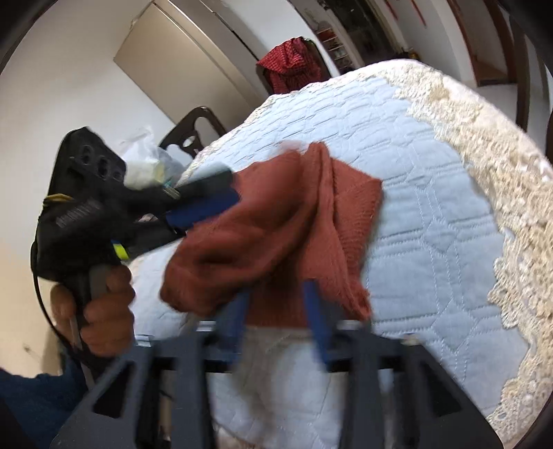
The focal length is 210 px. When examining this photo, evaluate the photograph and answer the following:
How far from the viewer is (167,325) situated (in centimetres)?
22.2

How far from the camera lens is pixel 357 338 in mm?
69

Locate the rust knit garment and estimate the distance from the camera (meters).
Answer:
(277, 221), 0.153 meters

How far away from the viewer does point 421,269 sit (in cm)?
10.8

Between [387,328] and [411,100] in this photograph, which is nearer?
[387,328]

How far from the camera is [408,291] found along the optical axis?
0.107 meters

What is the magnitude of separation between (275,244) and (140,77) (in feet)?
5.218

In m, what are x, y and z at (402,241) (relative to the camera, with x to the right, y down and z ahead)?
(0.088, 0.007, 0.127)

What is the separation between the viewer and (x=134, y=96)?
97.2 cm

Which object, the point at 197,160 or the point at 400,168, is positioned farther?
the point at 197,160

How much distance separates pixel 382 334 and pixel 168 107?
5.206 ft

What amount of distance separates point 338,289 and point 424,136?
0.186 meters

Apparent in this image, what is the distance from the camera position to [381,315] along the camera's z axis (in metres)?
0.109

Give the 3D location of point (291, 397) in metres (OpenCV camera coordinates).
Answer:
(0.011, 0.105, 0.104)

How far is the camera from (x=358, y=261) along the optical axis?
0.133 metres

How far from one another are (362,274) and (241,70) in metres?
1.248

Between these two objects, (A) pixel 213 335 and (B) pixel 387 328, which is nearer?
(A) pixel 213 335

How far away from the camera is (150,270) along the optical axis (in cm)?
36.2
